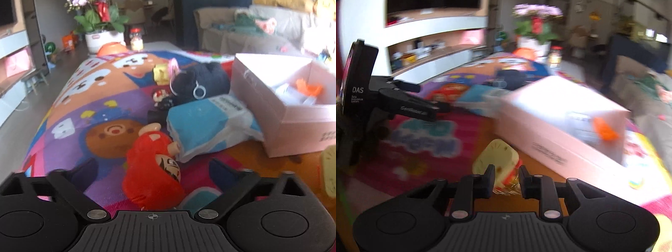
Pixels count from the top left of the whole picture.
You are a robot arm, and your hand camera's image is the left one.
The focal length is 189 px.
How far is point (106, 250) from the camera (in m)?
0.039
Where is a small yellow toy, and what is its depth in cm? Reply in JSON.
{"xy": [161, 72], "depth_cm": 34.2}
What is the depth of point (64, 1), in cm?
348.3
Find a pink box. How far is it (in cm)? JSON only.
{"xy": [303, 119], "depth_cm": 14.6}
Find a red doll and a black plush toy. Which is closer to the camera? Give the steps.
Red doll: at (154, 164), depth ≈ 13.7 cm
Black plush toy: at (199, 81), depth ≈ 24.9 cm
Comparison: 13.7 < 24.9
Closer to the camera: red doll
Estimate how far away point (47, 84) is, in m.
2.022
